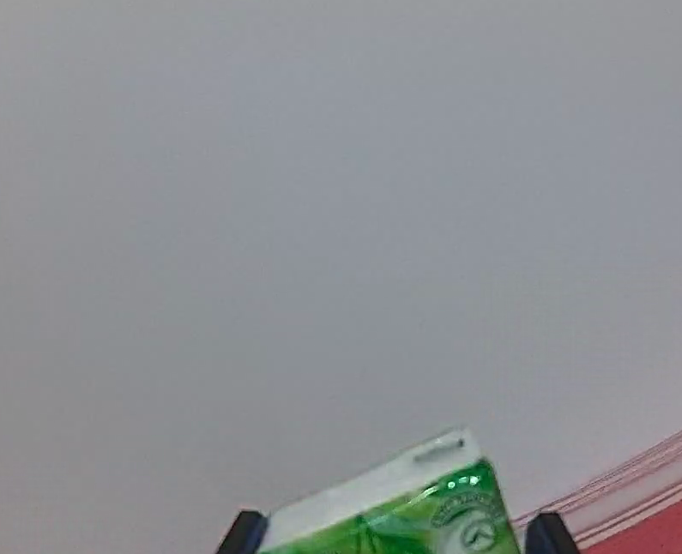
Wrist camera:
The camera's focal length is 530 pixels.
**What distance separates the point at x=33, y=442 from the camera?**
14.6 inches.

**What's the range from the camera to the point at x=366, y=163?**
13.3 inches.

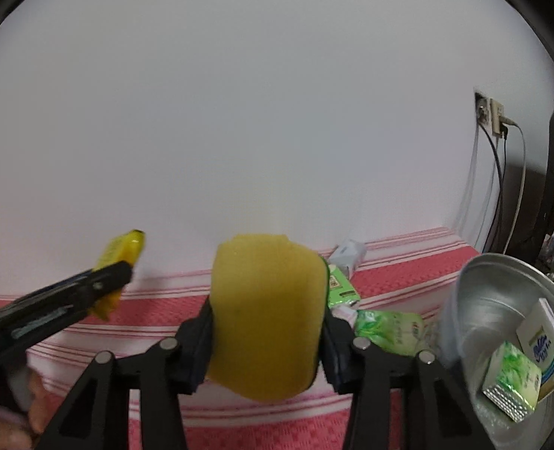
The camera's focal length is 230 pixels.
**What distance separates the point at x=298, y=170 from the camera?**
11.5 inches.

**What's the range from the camera to the point at x=240, y=424?**
5.1 inches.

